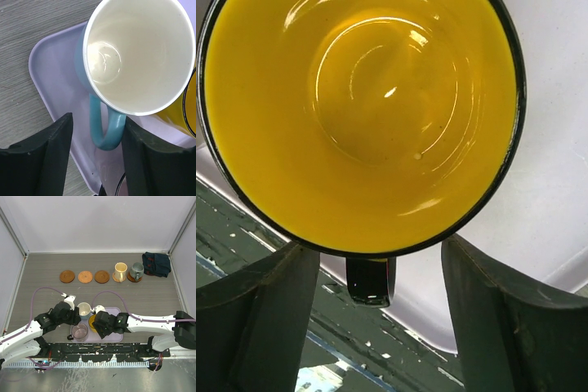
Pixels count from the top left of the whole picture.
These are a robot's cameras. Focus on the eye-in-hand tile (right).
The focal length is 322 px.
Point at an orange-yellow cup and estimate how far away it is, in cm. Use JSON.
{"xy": [360, 115], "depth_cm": 15.2}
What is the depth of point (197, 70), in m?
0.084
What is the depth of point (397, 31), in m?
0.140
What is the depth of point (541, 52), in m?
0.149
